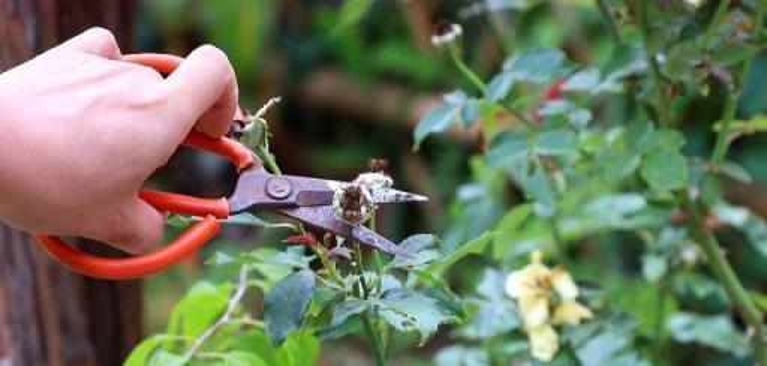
Q: Can you see whether the scissor blade at (343, 228) or the twig at (225, 314) is farther from the camera?
A: It's the twig.
Q: Estimate the physical length of the pair of pruning shears from the picture. Answer in centimeters.
A: Probably 16.4 cm.
Q: Any idea how far the pair of pruning shears at (243, 198) is from the twig at (225, 314) in centimeters?
A: ~19.6 cm
Q: how long is the scissor blade at (343, 228) actually, not in the image
Answer in centimeters.
A: It comes to about 5.8 cm.
Q: Any idea how wide the twig at (225, 314) is in centimeters?
A: Around 0.5 cm, I'd say.
Q: Need depth of the pair of pruning shears from the camera. Answer in centimeters.
A: Depth: 80.6 cm.
